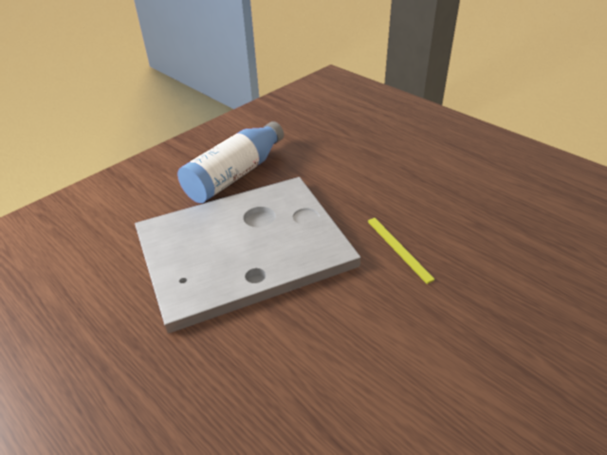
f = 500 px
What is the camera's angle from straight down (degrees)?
49 degrees
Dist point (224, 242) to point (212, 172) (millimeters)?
107 millimeters
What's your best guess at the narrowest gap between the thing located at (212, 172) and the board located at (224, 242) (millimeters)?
8 millimeters
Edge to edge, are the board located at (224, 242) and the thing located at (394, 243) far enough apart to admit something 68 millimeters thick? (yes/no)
no
